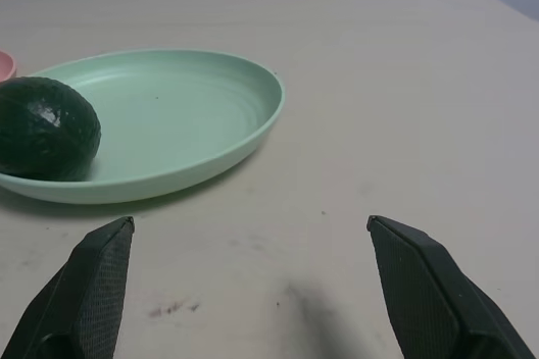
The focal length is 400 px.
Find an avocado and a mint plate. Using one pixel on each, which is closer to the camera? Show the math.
Avocado: pixel (31, 129), depth ≈ 17.2 cm
Mint plate: pixel (193, 105), depth ≈ 26.3 cm
Comparison: 17.2 < 26.3
Closer: avocado
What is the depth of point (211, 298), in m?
0.153
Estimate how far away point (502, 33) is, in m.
0.356
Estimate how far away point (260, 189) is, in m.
0.203
